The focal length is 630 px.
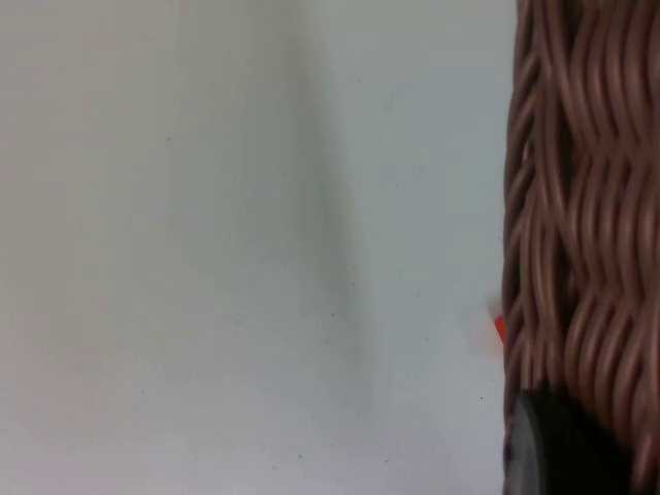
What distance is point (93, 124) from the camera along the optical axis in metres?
0.322

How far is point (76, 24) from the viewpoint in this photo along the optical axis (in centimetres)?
32.5

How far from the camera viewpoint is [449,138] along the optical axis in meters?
0.436

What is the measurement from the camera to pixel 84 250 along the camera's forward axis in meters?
0.312

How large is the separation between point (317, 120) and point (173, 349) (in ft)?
0.528

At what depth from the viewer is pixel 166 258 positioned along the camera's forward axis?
33.1 centimetres

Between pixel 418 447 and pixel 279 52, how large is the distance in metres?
0.254

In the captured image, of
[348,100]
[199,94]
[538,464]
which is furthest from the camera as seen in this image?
[348,100]

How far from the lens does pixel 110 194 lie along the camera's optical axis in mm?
322

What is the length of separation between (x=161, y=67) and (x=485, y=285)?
249mm

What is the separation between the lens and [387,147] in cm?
41.0

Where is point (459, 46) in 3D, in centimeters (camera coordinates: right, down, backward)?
(8.9, -15.1, -45.2)

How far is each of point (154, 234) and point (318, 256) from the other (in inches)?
3.77

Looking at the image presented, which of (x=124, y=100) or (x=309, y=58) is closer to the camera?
(x=124, y=100)

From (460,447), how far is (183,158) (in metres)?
0.247

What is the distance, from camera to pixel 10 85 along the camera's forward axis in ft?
1.004

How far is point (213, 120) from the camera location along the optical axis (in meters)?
0.353

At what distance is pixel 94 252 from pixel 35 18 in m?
0.120

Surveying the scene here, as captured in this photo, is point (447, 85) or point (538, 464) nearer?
point (538, 464)

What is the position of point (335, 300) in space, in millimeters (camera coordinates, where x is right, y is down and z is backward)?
(1, 25, -376)

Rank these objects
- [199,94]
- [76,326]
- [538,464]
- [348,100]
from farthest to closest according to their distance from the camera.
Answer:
[348,100] > [199,94] > [76,326] > [538,464]

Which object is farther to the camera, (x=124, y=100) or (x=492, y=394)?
(x=492, y=394)

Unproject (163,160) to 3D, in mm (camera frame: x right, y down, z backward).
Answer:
(-90, -53, -337)
